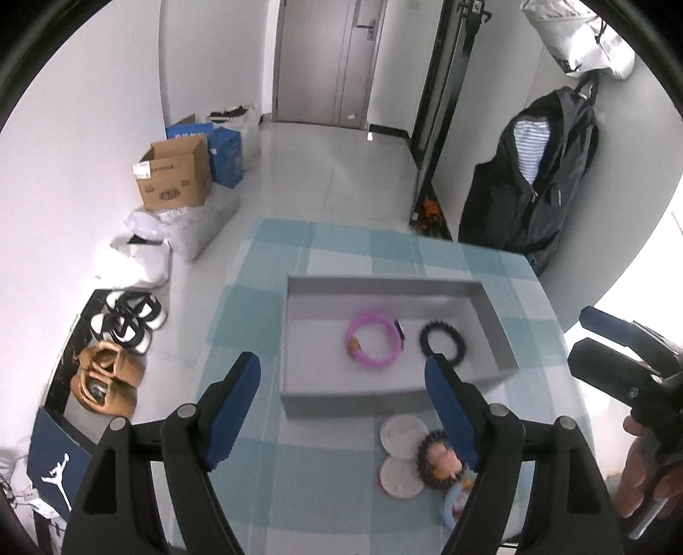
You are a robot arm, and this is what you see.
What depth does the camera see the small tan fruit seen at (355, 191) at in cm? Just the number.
Not in this picture.

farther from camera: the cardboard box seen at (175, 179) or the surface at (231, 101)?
surface at (231, 101)

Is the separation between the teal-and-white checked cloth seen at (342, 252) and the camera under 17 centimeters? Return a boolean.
False

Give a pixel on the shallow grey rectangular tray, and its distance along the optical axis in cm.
(295, 342), 22.9 centimeters

